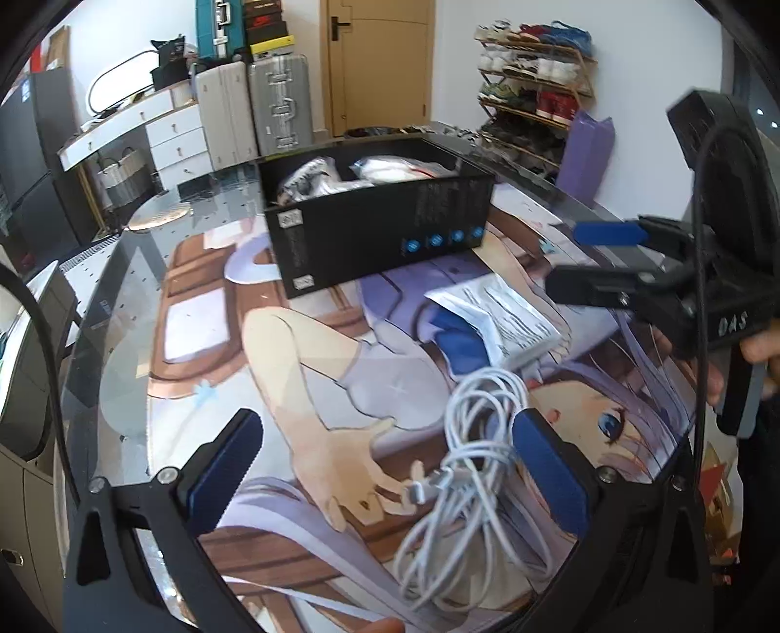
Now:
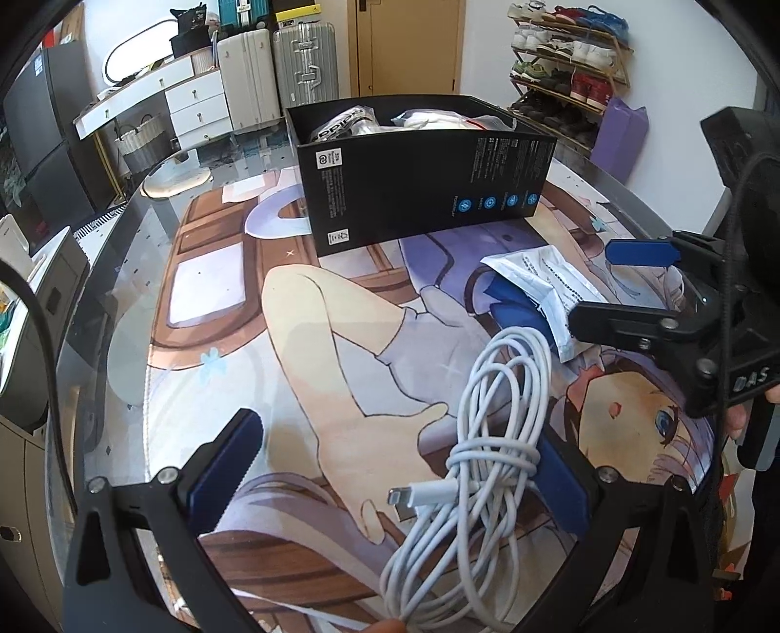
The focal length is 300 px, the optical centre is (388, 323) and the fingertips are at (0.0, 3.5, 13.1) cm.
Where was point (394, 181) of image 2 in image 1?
[347, 233]
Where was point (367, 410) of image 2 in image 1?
[329, 425]
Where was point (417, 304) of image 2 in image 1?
[370, 336]
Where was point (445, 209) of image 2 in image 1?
[395, 251]
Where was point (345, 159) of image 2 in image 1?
[305, 219]
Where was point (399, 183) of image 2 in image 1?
[352, 234]
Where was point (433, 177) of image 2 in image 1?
[381, 226]
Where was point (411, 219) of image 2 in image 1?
[365, 263]
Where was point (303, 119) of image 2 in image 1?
[271, 172]
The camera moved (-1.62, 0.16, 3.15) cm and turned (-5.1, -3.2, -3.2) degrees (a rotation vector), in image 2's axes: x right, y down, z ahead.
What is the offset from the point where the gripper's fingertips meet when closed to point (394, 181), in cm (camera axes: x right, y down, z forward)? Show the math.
Match in image 1: (347, 233)
Lens distortion: too large to triangulate
Depth ≈ 15.6 cm
Right of the camera ≈ 0.3 cm
Down from the camera ≈ -8.0 cm
Offset = (right, down, depth) - fingertips = (0.3, -8.0, 15.6) - (0.0, 3.5, 13.1) = (0.3, -11.5, 2.5) cm
Is that point where the fingertips would close? no
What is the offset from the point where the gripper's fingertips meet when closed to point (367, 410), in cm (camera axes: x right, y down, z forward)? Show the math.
Match in image 1: (329, 425)
Lens distortion: too large to triangulate
Depth ≈ 12.5 cm
Right of the camera = (x - centre x) × depth / focal length = (367 - 388) × 12.5 / 300 = -0.9 cm
Down from the camera = (y - centre y) × depth / focal length = (410 - 323) × 12.5 / 300 = 3.6 cm
Offset = (right, down, depth) - fingertips = (-0.9, 3.6, 12.5) - (0.0, 3.5, 13.1) = (-0.9, 0.1, -0.6) cm
Is that point where the fingertips would close? yes
